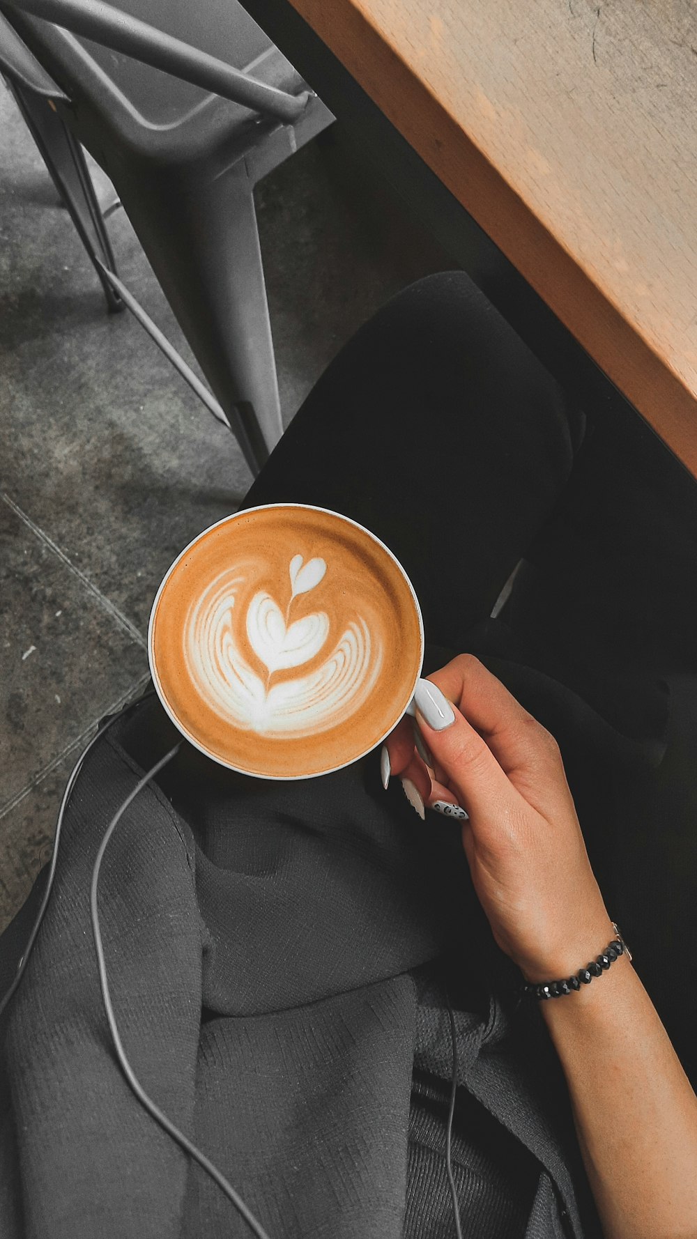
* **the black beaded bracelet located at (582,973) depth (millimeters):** 449
